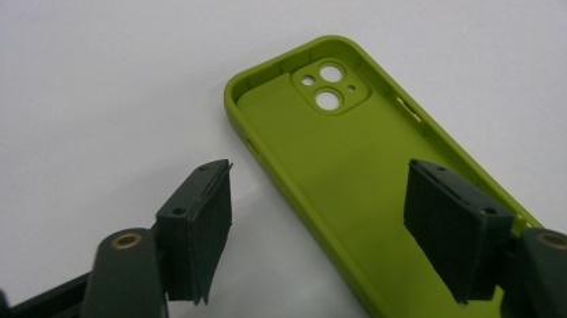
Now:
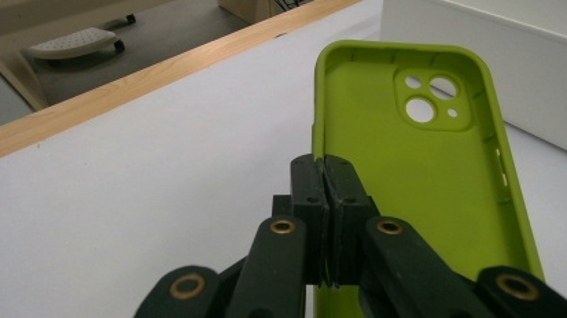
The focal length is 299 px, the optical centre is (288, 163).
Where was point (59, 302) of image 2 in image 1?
[11, 165]
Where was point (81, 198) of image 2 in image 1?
[58, 12]
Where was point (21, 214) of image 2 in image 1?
out of view
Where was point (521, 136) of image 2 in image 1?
out of view
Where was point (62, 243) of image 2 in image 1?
[21, 73]
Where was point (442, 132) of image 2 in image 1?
moved
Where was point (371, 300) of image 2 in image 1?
on the gripper
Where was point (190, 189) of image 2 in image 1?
[241, 37]
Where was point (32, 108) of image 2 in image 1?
out of view
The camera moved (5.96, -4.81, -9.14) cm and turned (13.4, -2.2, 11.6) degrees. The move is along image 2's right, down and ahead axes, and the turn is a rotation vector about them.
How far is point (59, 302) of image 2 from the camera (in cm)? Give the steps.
Same point in image 1: (11, 165)
Lens distortion: small
With the camera's turn undone = (11, 165) rotated by (-13.4, 2.2, -11.6) degrees = (31, 291)
Disparity in x = 31 - 59 = -28 px
Pixels from centre = 31 - 288 = -257 px
Depth = (focal length * move right - pixels from centre * move ahead) / disparity = (299 * 5.96 - (-257) * (-9.14)) / (-28) = (1782.04 - 2348.98) / (-28) = -566.94 / (-28) = 20.2 cm
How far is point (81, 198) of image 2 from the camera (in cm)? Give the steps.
Same point in image 1: (58, 12)
Lens distortion: small
With the camera's turn undone = (58, 12) rotated by (-13.4, 2.2, -11.6) degrees = (73, 136)
Disparity in y = 136 - 198 = -62 px
Pixels from centre = 136 - 163 = -27 px
Depth = (focal length * move down - pixels from centre * move ahead) / disparity = (299 * (-4.81) - (-27) * (-9.14)) / (-62) = (-1438.19 - 246.78) / (-62) = -1684.97 / (-62) = 27.2 cm
